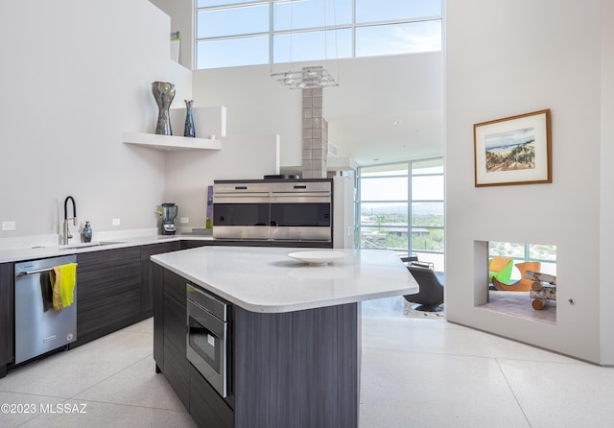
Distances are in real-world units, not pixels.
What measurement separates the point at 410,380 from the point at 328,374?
1355 millimetres

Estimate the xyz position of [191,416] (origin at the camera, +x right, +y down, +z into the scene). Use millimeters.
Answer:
(-617, 1083, 2129)

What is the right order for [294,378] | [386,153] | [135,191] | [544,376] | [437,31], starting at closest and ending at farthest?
[294,378]
[544,376]
[135,191]
[437,31]
[386,153]

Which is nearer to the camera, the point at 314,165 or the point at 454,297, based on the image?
the point at 454,297

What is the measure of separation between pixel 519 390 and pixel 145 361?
2.64 m

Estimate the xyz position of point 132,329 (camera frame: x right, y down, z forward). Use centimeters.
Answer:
(-169, 112, 388)

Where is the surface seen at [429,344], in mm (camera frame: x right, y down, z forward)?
(1058, 1132, 3449)

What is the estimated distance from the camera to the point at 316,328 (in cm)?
158

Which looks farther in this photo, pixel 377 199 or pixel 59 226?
pixel 377 199

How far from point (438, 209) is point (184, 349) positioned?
921cm

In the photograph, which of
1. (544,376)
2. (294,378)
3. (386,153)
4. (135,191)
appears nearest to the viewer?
(294,378)

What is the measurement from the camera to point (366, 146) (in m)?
8.38

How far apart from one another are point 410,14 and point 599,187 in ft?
14.0

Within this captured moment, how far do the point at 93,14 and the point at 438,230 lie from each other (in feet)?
28.5

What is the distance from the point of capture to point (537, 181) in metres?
3.43

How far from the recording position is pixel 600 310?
3.04m

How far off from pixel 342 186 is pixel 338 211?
318mm

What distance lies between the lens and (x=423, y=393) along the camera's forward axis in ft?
8.19

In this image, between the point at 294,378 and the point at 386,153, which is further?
the point at 386,153

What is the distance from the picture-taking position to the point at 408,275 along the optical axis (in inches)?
74.9

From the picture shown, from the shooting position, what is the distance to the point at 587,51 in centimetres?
309

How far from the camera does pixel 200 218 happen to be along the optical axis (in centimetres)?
568

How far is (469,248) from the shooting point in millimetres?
3990
